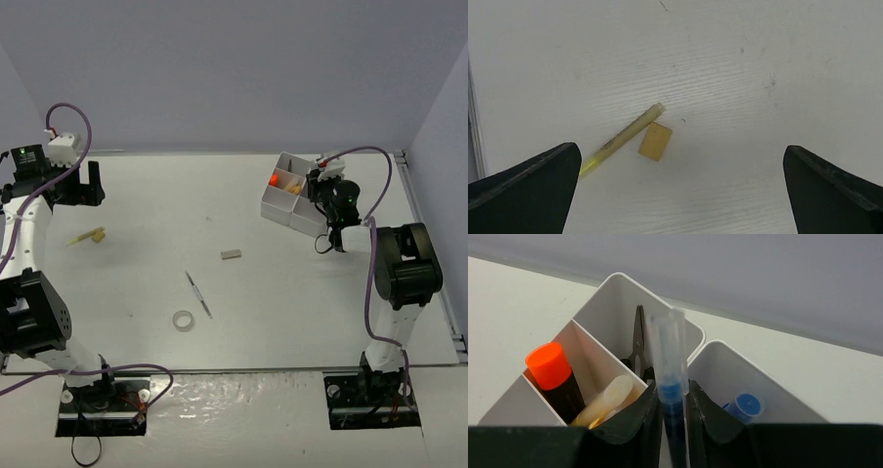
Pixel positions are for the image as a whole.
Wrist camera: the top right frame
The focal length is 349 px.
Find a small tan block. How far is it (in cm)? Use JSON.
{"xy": [655, 141], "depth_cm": 32.8}
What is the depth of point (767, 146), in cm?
34.3
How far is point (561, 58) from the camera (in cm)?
33.6
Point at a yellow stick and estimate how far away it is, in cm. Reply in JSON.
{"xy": [620, 141], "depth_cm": 33.0}
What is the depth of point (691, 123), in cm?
34.1
